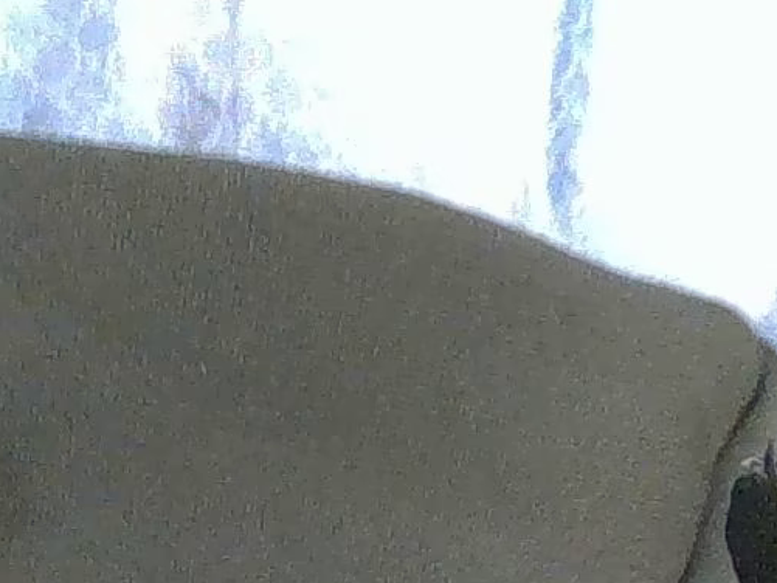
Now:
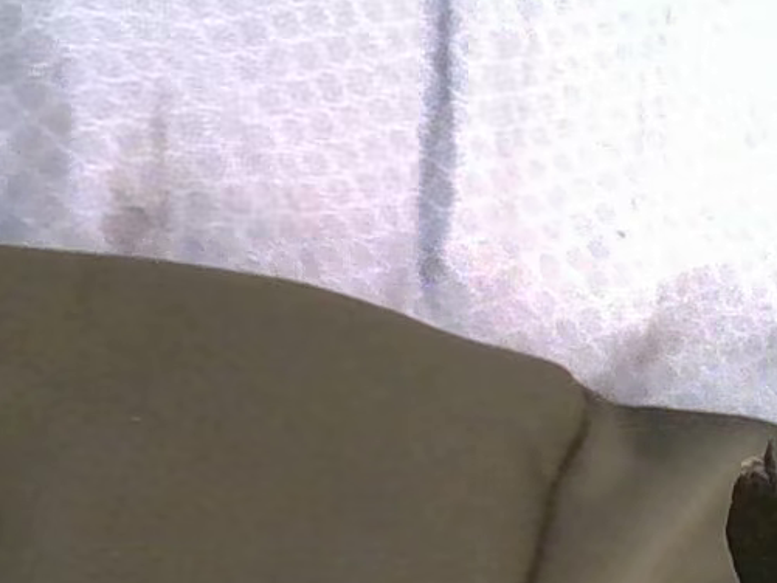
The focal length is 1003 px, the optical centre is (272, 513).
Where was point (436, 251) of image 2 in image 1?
[570, 160]
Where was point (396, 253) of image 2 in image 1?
[523, 160]
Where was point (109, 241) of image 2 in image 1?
[167, 133]
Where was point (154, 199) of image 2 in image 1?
[225, 83]
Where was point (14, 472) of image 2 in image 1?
[45, 432]
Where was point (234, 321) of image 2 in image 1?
[325, 243]
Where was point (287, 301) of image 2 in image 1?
[392, 218]
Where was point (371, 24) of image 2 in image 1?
out of view
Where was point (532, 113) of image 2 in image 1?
out of view
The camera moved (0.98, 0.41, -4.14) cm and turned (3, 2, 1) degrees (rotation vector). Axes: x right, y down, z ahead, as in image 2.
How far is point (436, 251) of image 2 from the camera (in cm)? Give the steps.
Match in image 1: (570, 160)
Lens distortion: small
Without the rotation = (570, 160) rotated by (-3, -2, -1) degrees = (522, 216)
Disparity in x = 522 - 436 = 86 px
Pixels from centre = 522 - 272 = 250 px
Depth = (focal length * move right - pixels from centre * move ahead) / disparity = (1003 * 0.98 - 250 * (-4.14)) / 86 = (982.94 - (-1035)) / 86 = 2017.94 / 86 = 23.5 cm
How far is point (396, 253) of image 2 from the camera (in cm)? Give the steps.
Match in image 1: (523, 160)
Lens distortion: small
Without the rotation = (523, 160) rotated by (-3, -2, -1) degrees = (477, 217)
Disparity in x = 477 - 396 = 81 px
Pixels from centre = 477 - 272 = 205 px
Depth = (focal length * move right - pixels from centre * move ahead) / disparity = (1003 * 0.98 - 205 * (-4.14)) / 81 = (982.94 - (-848.7)) / 81 = 1831.64 / 81 = 22.6 cm
